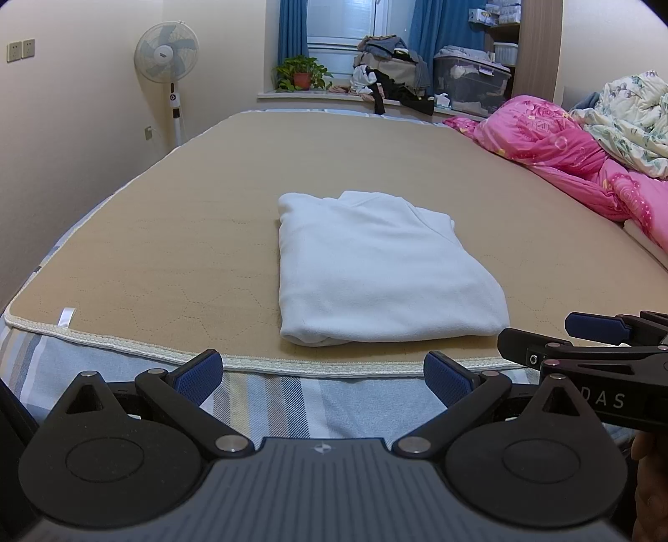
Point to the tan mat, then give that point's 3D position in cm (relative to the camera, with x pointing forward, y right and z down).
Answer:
(167, 250), at (39.9, -22.2, -3.9)

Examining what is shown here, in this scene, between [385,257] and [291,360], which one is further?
[385,257]

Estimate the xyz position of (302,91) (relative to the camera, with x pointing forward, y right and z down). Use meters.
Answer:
(2.092, -0.176, -1.443)

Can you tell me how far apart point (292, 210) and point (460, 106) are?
218.3 cm

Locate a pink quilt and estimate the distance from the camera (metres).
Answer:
(564, 154), 0.872 metres

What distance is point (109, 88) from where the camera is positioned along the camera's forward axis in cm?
124.1

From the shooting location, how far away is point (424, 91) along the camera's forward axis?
2.07 metres

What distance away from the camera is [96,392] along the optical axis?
0.07 m

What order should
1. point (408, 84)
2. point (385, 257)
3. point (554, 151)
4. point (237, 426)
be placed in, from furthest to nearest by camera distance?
point (408, 84) → point (554, 151) → point (385, 257) → point (237, 426)

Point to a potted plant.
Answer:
[301, 75]

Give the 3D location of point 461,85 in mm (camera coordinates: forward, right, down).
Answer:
(1804, 1001, -1414)

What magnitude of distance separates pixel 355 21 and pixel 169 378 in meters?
3.02

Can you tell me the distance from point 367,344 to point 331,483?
247 millimetres

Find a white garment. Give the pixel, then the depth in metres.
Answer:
(380, 271), 0.315 metres

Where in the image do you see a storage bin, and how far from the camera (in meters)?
[468,84], 1.787 meters

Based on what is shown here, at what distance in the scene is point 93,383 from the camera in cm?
7.1

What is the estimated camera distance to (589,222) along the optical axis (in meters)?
0.67

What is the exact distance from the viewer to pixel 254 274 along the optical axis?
36.9cm

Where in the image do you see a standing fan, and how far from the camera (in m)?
(167, 63), 1.423 m

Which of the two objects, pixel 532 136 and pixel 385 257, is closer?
pixel 385 257

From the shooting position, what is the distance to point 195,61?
4.913 ft

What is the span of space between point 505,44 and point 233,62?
218.7cm

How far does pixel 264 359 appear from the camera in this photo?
0.27 m
